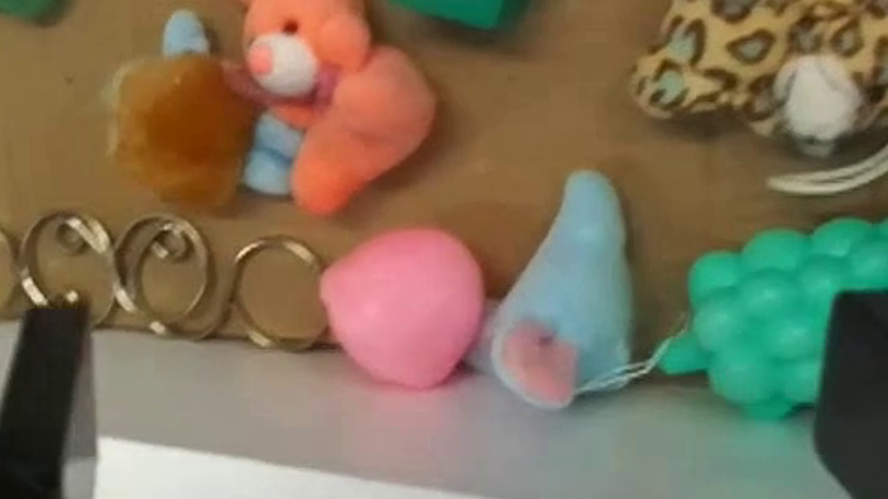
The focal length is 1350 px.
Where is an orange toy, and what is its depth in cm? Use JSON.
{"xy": [355, 78], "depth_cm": 35.3}
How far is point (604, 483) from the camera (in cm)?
29.0
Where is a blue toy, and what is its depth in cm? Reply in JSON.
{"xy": [571, 279], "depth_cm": 34.5}
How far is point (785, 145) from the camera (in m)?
0.331
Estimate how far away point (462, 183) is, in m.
0.375
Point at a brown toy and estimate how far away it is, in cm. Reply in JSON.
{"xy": [178, 130], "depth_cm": 38.8}
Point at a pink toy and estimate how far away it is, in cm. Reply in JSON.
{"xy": [403, 307], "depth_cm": 36.1}
